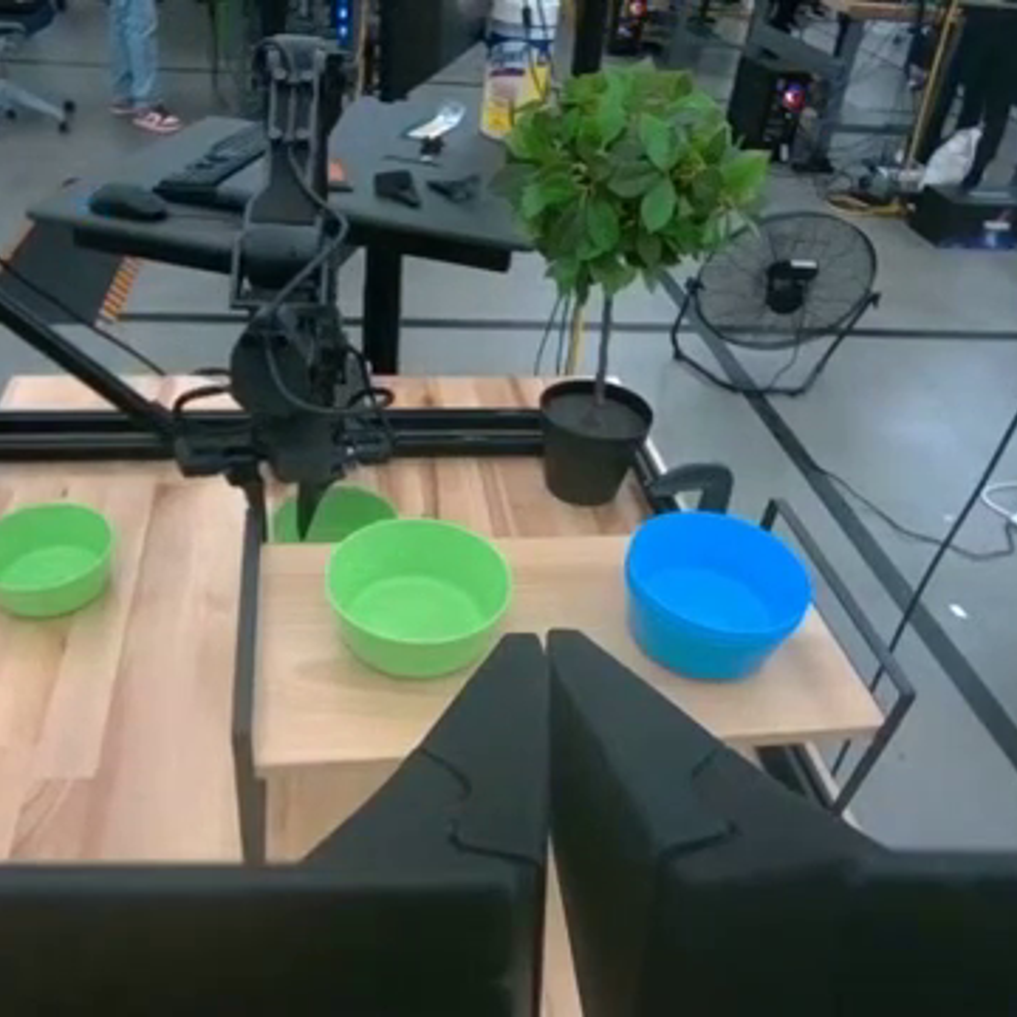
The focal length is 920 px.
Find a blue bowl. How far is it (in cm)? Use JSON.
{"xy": [721, 583], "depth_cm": 62.8}
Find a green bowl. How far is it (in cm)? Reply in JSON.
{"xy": [419, 574], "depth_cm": 63.1}
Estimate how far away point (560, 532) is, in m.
0.942
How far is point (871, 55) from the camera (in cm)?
537.7
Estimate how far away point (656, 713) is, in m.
0.082
